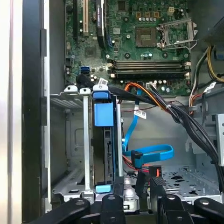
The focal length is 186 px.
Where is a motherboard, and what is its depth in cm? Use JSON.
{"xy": [137, 42], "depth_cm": 36.7}
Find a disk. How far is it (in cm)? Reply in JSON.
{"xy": [105, 140], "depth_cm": 21.7}
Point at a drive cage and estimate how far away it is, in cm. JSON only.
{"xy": [73, 140], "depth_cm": 36.0}
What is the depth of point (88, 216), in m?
0.101
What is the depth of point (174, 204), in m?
0.109
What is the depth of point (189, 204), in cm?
11.6
